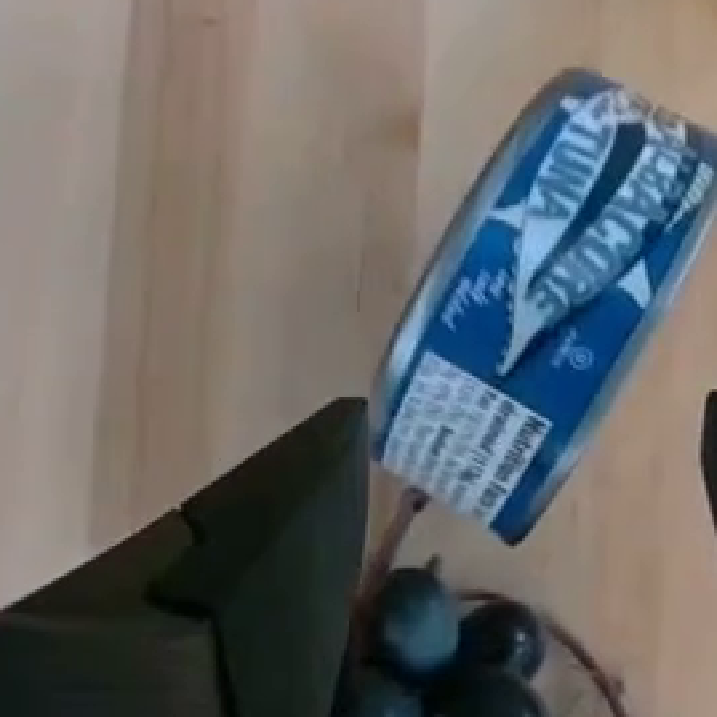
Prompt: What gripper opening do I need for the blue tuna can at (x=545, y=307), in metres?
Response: 0.03 m

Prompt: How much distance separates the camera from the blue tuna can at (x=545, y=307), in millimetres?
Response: 126 mm

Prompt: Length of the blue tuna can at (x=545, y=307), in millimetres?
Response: 74 mm

